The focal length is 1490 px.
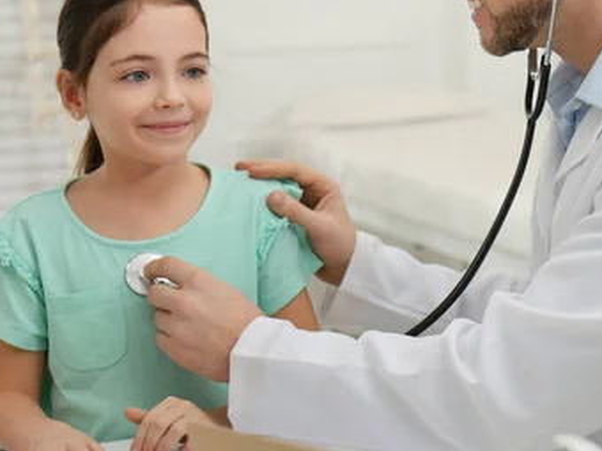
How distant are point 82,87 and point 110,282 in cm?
24

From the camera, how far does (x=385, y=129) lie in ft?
10.5

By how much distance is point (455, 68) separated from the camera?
3367 millimetres

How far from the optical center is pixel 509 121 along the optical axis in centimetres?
325

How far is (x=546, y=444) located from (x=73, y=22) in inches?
29.4

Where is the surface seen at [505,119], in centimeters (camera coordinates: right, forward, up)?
(45, 327, 23)

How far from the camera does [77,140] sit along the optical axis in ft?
10.4

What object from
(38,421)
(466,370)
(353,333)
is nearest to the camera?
(466,370)

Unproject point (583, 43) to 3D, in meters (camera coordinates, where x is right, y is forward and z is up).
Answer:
(0.28, 1.44, 0.18)

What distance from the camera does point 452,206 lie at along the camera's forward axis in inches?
108

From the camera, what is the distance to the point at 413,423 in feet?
4.14

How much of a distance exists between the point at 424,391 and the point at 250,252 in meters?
0.45

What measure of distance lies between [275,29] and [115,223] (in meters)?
1.69

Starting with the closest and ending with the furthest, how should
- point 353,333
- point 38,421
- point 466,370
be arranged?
1. point 466,370
2. point 38,421
3. point 353,333

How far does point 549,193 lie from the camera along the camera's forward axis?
1477 millimetres

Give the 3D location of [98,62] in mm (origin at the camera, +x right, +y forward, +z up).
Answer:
(-222, 1640, 178)

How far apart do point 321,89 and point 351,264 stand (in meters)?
1.67

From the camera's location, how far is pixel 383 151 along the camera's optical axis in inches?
122

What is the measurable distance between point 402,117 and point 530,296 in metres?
2.01

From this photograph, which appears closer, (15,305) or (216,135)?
(15,305)

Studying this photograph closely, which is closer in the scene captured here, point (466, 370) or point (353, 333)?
point (466, 370)

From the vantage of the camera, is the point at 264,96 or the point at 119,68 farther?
the point at 264,96

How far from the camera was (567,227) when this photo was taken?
138cm
